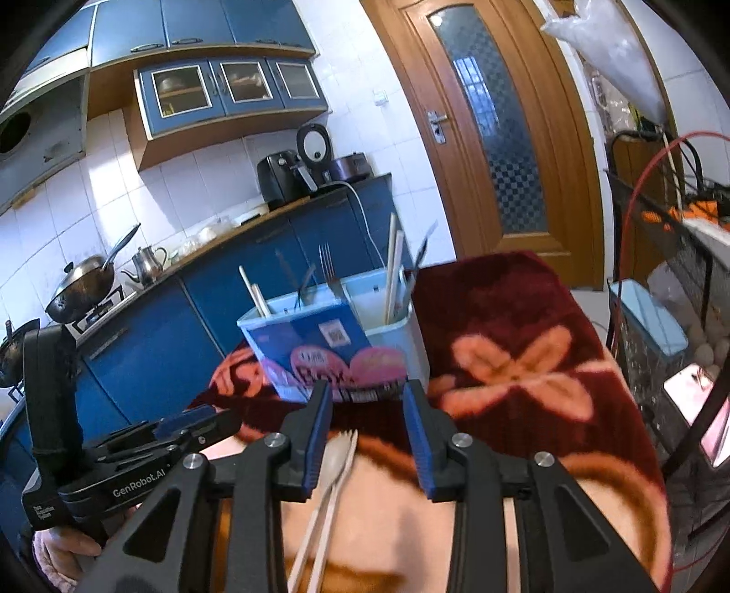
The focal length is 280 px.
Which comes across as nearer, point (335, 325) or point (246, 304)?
point (335, 325)

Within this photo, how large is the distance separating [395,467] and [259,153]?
5.516 ft

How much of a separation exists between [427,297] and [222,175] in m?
1.34

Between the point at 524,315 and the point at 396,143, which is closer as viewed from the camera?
the point at 524,315

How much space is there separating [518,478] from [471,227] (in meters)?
1.50

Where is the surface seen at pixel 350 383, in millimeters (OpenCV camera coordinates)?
(-15, 65, 266)

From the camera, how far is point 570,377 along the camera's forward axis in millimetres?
202

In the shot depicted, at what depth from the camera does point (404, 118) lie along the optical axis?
3.981 feet

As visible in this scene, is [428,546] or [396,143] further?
[396,143]

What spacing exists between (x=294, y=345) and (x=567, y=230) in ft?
4.67

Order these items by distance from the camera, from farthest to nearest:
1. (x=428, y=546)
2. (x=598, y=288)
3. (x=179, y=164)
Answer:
(x=598, y=288), (x=179, y=164), (x=428, y=546)

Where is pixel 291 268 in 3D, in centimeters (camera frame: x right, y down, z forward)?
(-27.5, -17.9, 99.9)

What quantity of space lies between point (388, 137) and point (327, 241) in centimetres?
76.0

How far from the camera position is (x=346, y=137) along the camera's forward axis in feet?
4.73

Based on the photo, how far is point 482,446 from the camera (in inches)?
2.89

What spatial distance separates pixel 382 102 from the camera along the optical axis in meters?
1.20

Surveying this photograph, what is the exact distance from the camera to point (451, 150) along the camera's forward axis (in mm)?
1176

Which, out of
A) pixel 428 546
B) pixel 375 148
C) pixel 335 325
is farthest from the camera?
pixel 375 148

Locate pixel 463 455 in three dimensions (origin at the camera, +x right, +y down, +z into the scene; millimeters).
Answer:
(28, 40, 71)

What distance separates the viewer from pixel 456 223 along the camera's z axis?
4.585 ft

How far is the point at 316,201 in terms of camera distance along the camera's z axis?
1070mm

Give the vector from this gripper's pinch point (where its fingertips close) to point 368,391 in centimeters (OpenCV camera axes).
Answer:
(0.2, 3.7, 14.1)

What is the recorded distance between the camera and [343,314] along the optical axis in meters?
0.22

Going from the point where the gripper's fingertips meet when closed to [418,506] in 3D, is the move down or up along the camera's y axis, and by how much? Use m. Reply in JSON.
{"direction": "down", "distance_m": 0.099}

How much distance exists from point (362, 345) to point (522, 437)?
0.508 ft

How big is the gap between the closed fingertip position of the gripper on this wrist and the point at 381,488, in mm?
113

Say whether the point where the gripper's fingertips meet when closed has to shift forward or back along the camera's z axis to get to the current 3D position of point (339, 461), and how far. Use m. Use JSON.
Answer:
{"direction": "forward", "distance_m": 0.088}
